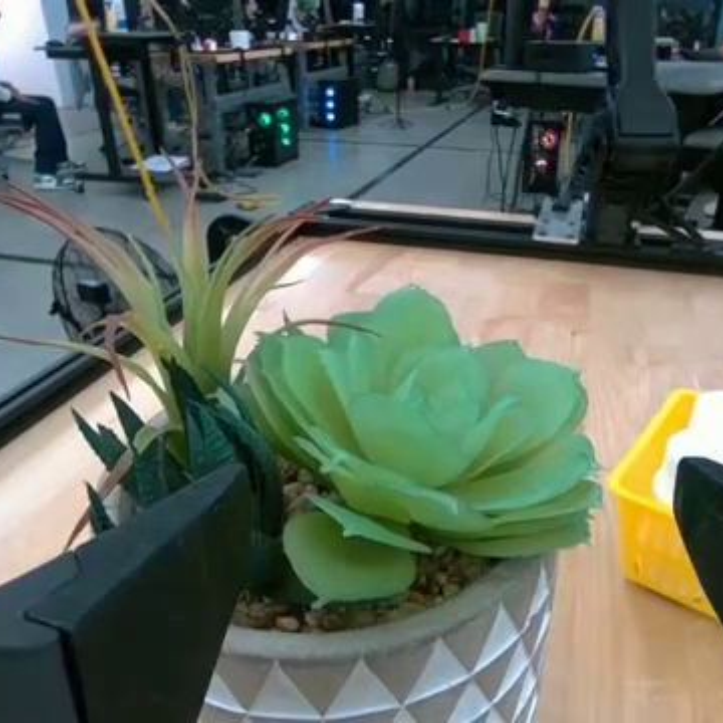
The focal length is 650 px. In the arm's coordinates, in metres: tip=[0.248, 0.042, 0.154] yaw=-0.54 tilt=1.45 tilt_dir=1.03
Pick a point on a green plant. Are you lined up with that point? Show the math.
Green plant: at (394, 505)
Going straight down, the gripper lands: below the image
Offset right in the image ≈ -0.011 m
Offset up in the image ≈ 0.022 m
Image right, in the arm's axes = (cos(yaw), sin(yaw)) = (cos(-0.54), sin(-0.54)) = (0.858, -0.514)
Image up, in the arm's axes = (-sin(yaw), cos(yaw)) = (0.514, 0.858)
Move = offset right * image right + offset up * image up = -0.011 * (0.858, -0.514) + 0.022 * (0.514, 0.858) = (0.002, 0.025) m
New position = tip + move = (0.248, 0.042) + (0.002, 0.025) = (0.250, 0.067) m
Length of the move = sqrt(0.002^2 + 0.025^2) = 0.025 m
Lined up (within 0.02 m)? 0.025 >= 0.02, so no
